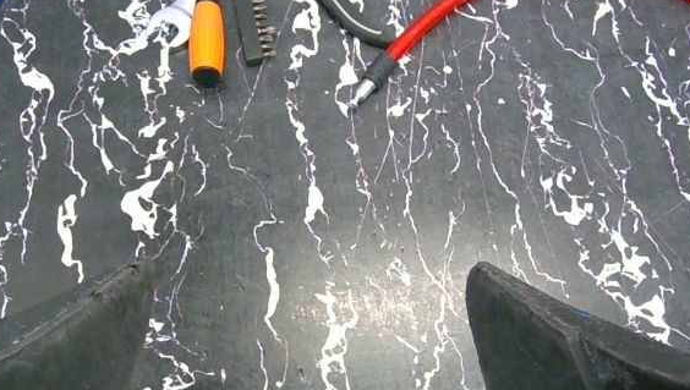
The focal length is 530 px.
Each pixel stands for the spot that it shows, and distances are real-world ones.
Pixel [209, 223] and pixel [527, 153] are 9.6 in apart.
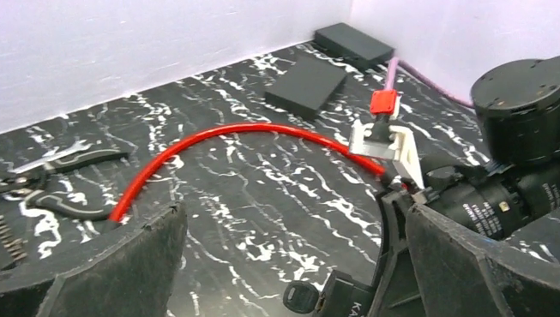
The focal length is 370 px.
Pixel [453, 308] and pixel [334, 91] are 23.8 in apart.
